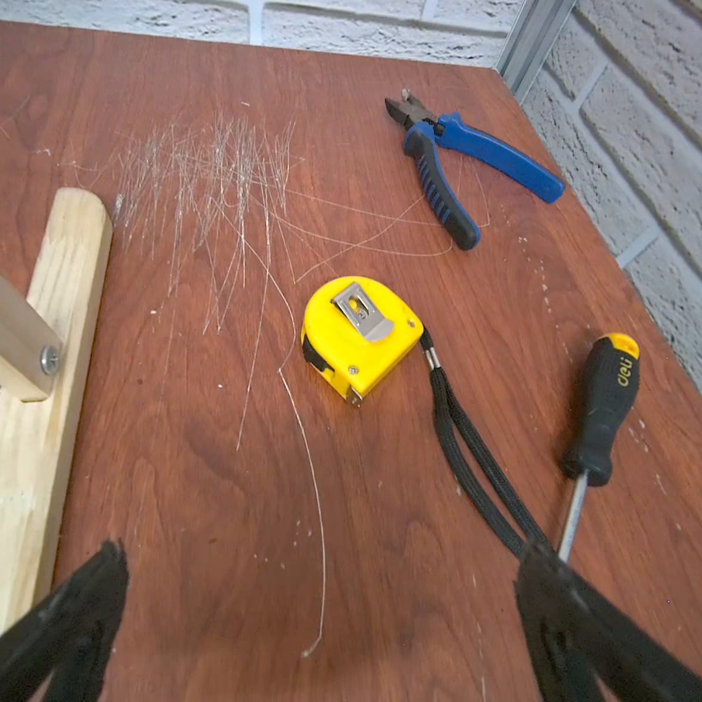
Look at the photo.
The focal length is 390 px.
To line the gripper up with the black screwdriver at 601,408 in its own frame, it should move 14.8cm right and 3.5cm down.
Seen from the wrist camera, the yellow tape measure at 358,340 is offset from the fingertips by 1.6cm right.
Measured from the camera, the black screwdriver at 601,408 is 21.0cm away.
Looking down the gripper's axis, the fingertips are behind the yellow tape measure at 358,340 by 11.3cm.
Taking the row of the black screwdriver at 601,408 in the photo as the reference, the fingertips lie below it.
